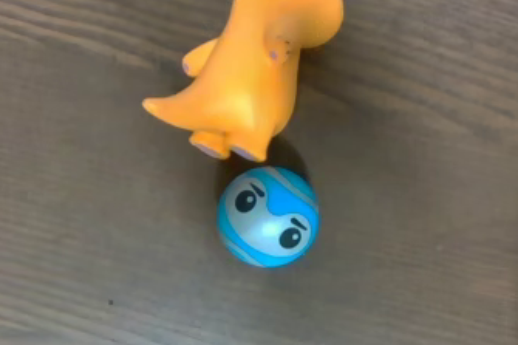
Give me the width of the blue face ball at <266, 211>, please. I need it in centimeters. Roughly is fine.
5 centimeters

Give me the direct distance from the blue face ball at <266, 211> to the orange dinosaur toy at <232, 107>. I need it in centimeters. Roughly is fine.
6 centimeters

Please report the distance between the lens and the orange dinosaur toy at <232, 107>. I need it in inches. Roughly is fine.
11 inches

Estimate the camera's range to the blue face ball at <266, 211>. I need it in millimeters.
266 millimeters

